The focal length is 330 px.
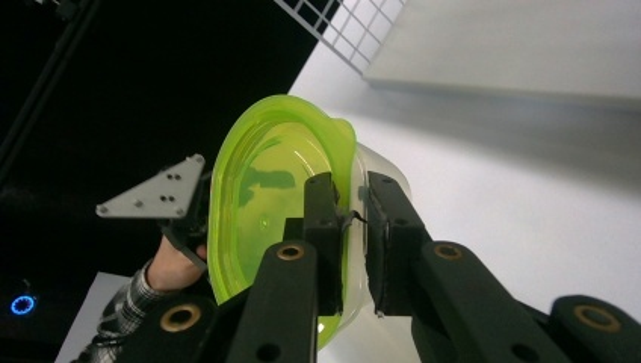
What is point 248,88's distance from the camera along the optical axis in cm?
117.7

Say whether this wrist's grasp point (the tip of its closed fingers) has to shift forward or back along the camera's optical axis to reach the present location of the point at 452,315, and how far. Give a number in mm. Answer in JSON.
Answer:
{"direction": "back", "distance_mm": 57}

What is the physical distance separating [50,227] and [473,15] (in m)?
1.27

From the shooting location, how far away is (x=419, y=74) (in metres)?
0.29

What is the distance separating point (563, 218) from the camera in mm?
177

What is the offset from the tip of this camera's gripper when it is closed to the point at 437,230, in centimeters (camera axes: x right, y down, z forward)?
(7.4, 2.9, 12.0)

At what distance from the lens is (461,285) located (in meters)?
0.06

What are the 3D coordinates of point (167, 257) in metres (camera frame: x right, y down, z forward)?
(-0.159, 0.080, 0.341)

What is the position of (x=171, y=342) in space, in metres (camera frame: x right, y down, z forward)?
(-0.024, 0.026, 0.052)

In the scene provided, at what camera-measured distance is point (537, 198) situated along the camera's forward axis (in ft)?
0.63

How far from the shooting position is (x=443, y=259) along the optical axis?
0.227 feet

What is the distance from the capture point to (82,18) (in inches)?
34.73

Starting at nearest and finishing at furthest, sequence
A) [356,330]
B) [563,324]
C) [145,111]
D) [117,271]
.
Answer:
1. [563,324]
2. [356,330]
3. [145,111]
4. [117,271]

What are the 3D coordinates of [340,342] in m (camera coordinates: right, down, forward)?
(0.016, 0.126, 0.256)

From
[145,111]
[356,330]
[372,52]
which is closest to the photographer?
[356,330]

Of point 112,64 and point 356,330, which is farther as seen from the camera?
point 112,64

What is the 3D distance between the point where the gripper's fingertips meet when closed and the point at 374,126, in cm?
23.6

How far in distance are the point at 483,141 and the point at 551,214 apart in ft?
0.23

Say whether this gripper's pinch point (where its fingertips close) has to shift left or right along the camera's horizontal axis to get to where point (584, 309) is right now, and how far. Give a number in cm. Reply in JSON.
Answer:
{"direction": "right", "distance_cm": 3.7}

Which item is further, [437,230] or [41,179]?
[41,179]

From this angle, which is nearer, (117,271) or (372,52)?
(372,52)

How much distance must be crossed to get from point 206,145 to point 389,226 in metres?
1.19

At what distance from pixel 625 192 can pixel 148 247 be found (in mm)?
1327

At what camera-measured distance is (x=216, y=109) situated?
1.15m

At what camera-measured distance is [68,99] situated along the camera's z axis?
0.94 metres

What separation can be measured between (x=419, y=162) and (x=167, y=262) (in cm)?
27.2

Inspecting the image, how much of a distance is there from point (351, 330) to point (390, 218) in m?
0.20
